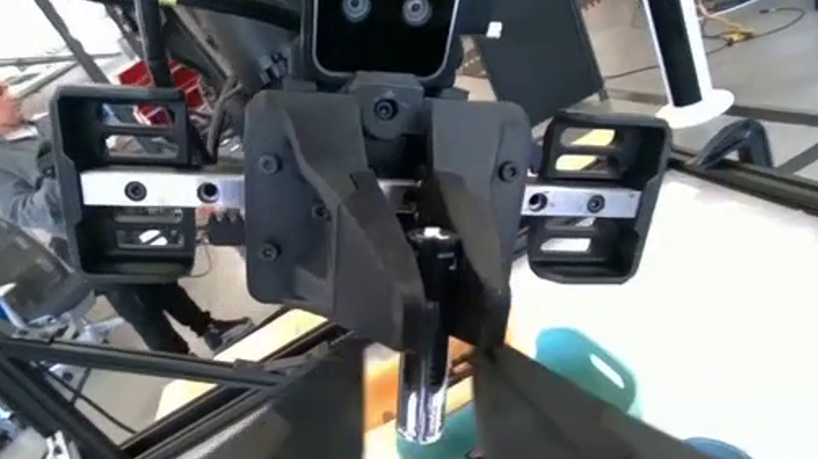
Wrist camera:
Input: How far must the fingertips go to be at the battery at (418, 350)?
Output: roughly 0.004 m
